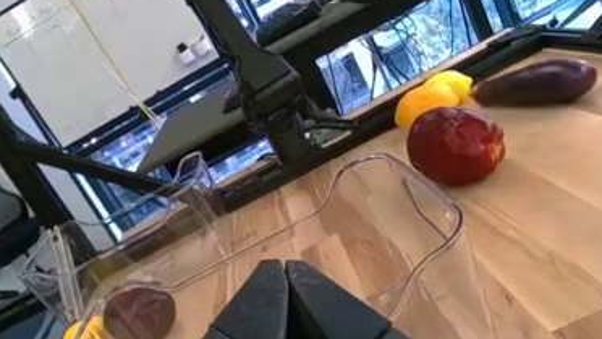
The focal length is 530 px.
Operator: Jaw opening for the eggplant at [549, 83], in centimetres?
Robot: 4.3 centimetres
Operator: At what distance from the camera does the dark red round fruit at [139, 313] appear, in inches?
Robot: 20.6 inches
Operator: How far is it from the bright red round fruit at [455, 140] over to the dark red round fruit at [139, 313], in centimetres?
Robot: 34.7 centimetres
